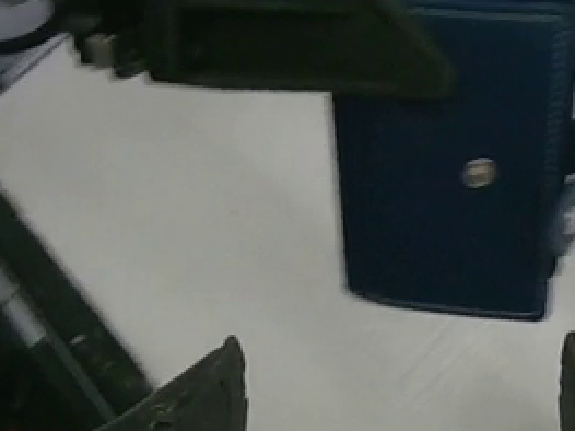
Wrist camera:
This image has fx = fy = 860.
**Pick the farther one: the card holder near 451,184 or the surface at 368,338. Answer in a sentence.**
Of the card holder near 451,184 and the surface at 368,338, the more distant from the viewpoint is the surface at 368,338.

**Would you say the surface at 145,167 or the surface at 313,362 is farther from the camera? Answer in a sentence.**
Of the two, the surface at 145,167 and the surface at 313,362, the farther is the surface at 145,167.

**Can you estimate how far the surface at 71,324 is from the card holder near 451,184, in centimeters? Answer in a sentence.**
The Euclidean distance from the card holder near 451,184 to the surface at 71,324 measures 39.4 centimeters.

